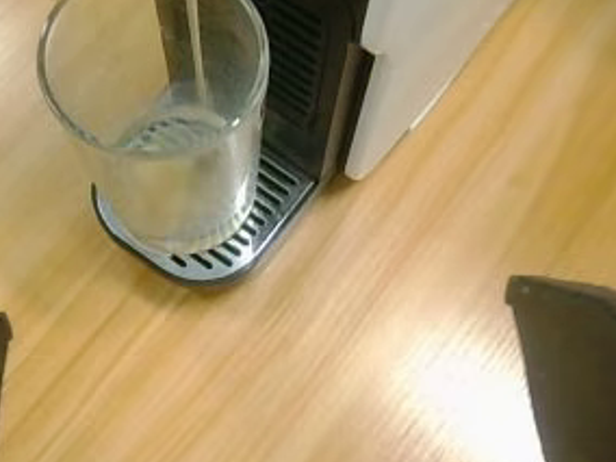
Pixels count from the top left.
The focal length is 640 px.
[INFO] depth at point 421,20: 236 millimeters
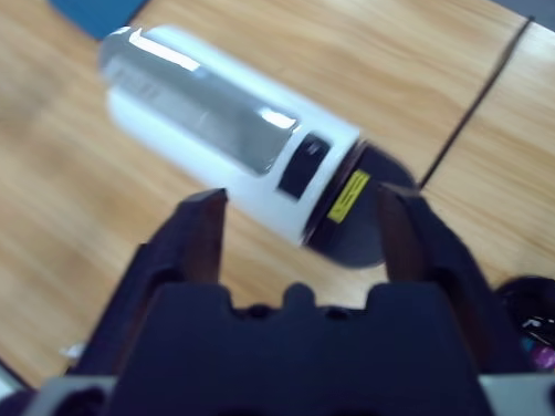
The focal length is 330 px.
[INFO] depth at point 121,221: 485 millimeters
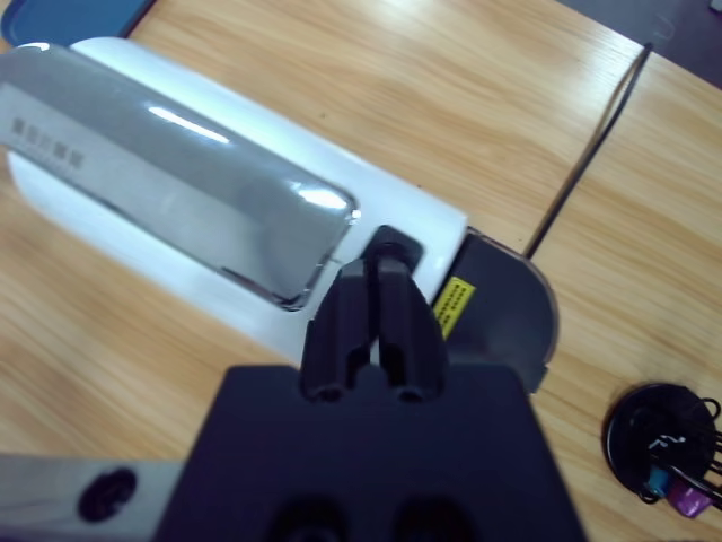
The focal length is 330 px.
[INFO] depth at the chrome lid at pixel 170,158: 126 millimeters
